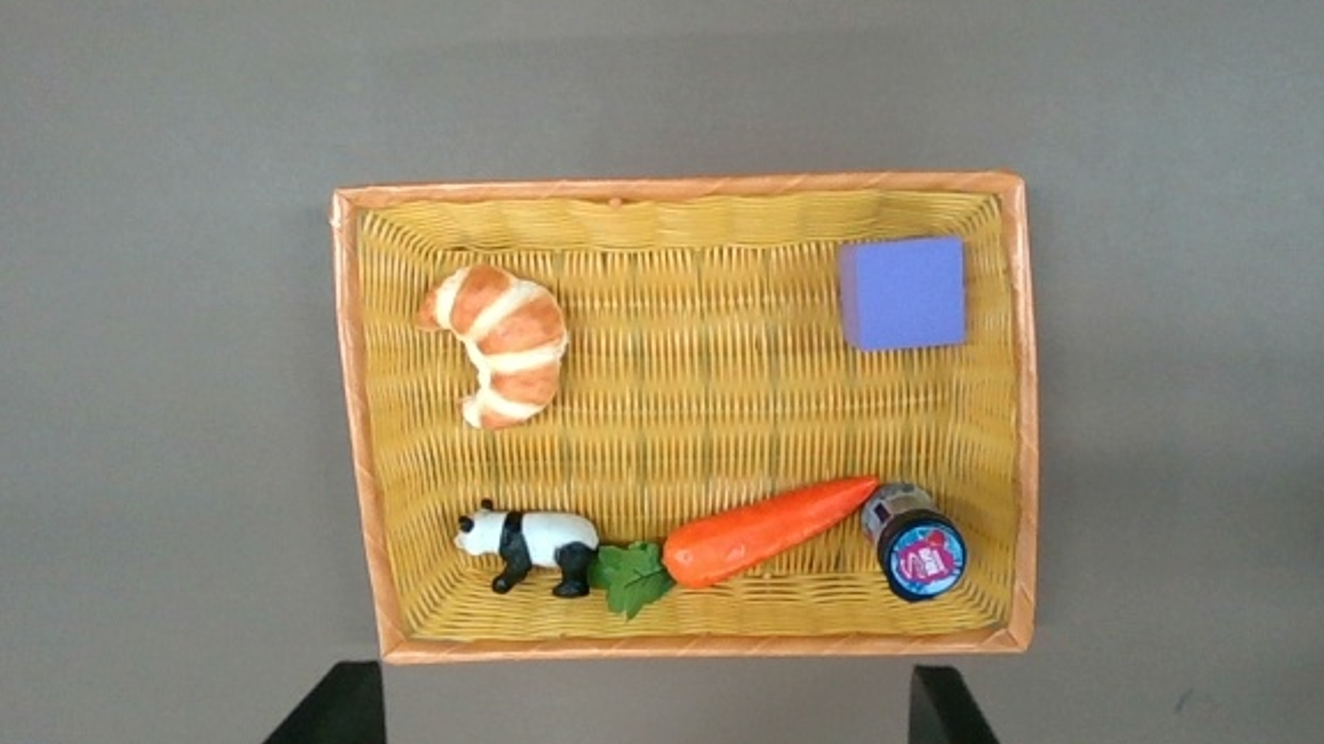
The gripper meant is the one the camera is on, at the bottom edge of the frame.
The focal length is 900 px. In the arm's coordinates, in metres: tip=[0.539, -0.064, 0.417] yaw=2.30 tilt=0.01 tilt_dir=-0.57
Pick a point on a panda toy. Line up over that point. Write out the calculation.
Panda toy: at (560, 542)
Where the gripper would land: (692, 419)
Gap right in the picture ≈ -0.083 m
Gap up in the picture ≈ -0.073 m
Picture right, in the arm's axes = (cos(yaw), sin(yaw)) = (cos(2.30), sin(2.30)) = (-0.666, 0.746)
Picture up, in the arm's axes = (-sin(yaw), cos(yaw)) = (-0.746, -0.666)
Move = gap right * picture right + gap up * picture up = -0.083 * (-0.666, 0.746) + (-0.073) * (-0.746, -0.666) = (0.110, -0.013) m
Goal = tip + move = (0.539, -0.064) + (0.110, -0.013) = (0.649, -0.077) m
Distance to move = sqrt(0.110^2 + (-0.013)^2) = 0.111 m
Lined up already (within 0.02 m)? 0.111 >= 0.02, so no
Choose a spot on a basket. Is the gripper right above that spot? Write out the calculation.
Basket: at (719, 392)
Where the gripper would land: (692, 419)
Gap right in the picture ≈ 0.017 m
Gap up in the picture ≈ 0.017 m
Picture right, in the arm's axes = (cos(yaw), sin(yaw)) = (cos(2.30), sin(2.30)) = (-0.666, 0.746)
Picture up, in the arm's axes = (-sin(yaw), cos(yaw)) = (-0.746, -0.666)
Move = gap right * picture right + gap up * picture up = 0.017 * (-0.666, 0.746) + 0.017 * (-0.746, -0.666) = (-0.024, 0.001) m
Goal = tip + move = (0.539, -0.064) + (-0.024, 0.001) = (0.515, -0.063) m
Distance to move = sqrt((-0.024)^2 + 0.001^2) = 0.024 m
Lined up (within 0.02 m)? 0.024 >= 0.02, so no
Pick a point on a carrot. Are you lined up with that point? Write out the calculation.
Carrot: at (712, 549)
Where the gripper would land: (692, 419)
Gap right in the picture ≈ 0.011 m
Gap up in the picture ≈ -0.077 m
Picture right, in the arm's axes = (cos(yaw), sin(yaw)) = (cos(2.30), sin(2.30)) = (-0.666, 0.746)
Picture up, in the arm's axes = (-sin(yaw), cos(yaw)) = (-0.746, -0.666)
Move = gap right * picture right + gap up * picture up = 0.011 * (-0.666, 0.746) + (-0.077) * (-0.746, -0.666) = (0.050, 0.059) m
Goal = tip + move = (0.539, -0.064) + (0.050, 0.059) = (0.589, -0.005) m
Distance to move = sqrt(0.050^2 + 0.059^2) = 0.077 m
Lined up (within 0.02 m)? 0.077 >= 0.02, so no
